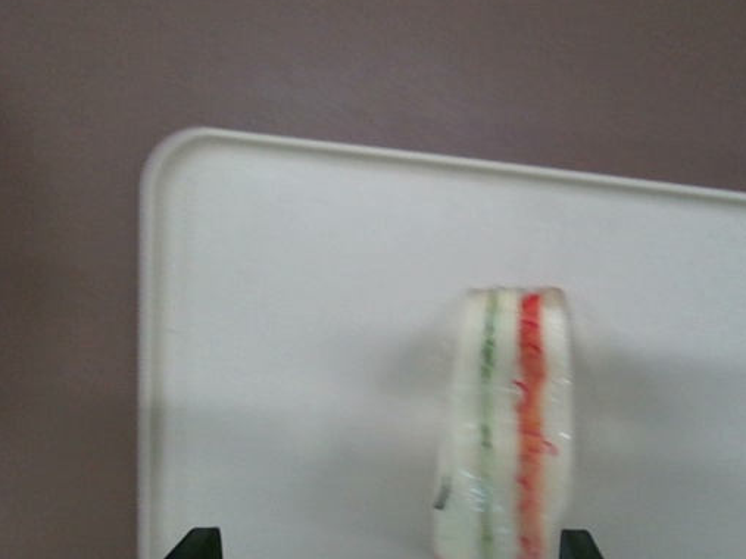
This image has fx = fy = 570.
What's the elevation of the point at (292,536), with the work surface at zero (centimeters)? 0.0 cm.
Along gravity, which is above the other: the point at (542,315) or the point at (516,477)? The point at (516,477).
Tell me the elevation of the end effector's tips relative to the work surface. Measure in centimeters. 14.4 cm.
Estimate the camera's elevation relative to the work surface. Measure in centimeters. 29.2 cm.
